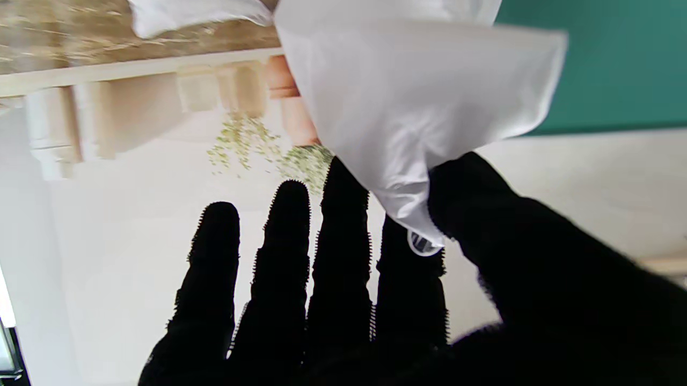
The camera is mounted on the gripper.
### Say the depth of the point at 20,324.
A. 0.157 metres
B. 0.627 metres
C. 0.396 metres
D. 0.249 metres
B.

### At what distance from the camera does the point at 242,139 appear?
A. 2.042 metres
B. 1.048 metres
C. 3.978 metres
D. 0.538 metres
D.

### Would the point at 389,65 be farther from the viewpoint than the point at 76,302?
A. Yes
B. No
B.

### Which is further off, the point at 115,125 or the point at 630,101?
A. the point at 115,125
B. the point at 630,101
A.

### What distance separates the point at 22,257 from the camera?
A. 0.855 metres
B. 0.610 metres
B.

